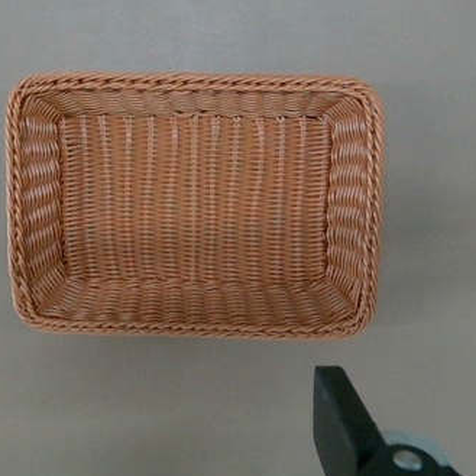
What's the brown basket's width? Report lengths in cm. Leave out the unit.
33.8
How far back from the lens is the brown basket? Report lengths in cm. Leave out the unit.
57.7
